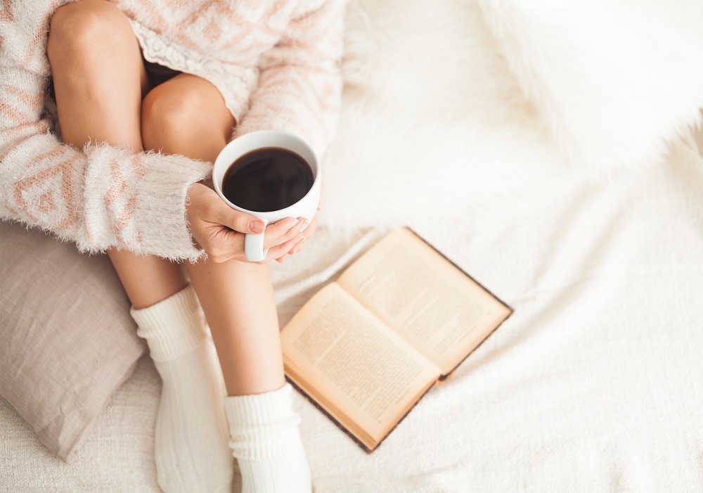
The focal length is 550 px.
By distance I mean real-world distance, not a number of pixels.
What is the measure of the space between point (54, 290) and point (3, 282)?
66 millimetres

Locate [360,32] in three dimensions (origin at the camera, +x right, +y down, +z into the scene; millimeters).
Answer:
(15, -346, 887)

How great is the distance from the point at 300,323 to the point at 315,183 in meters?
0.34

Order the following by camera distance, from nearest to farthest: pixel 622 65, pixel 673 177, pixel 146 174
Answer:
pixel 146 174 < pixel 622 65 < pixel 673 177

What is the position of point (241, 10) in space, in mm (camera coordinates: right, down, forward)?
(-146, -312, 724)

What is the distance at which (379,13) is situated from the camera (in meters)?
0.87

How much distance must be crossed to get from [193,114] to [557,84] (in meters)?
0.54

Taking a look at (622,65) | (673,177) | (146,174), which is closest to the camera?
(146,174)

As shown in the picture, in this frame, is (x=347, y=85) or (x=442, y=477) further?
(x=347, y=85)

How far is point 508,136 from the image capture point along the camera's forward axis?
0.92 m

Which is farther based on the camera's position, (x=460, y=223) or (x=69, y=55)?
(x=460, y=223)

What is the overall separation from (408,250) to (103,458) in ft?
1.74

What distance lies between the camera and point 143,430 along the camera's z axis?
2.46 ft

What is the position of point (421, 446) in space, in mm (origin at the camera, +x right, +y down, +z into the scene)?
(98, 279, 766)

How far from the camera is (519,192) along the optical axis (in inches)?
37.2

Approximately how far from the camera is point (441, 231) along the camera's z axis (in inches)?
37.0

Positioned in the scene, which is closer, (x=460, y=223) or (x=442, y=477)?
(x=442, y=477)

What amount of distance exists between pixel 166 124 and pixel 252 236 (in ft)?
0.80

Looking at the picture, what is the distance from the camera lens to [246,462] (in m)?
0.69

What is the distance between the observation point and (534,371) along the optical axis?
0.82 m

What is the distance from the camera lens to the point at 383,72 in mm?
890

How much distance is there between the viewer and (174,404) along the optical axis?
0.74 metres

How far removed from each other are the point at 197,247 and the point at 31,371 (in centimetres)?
28
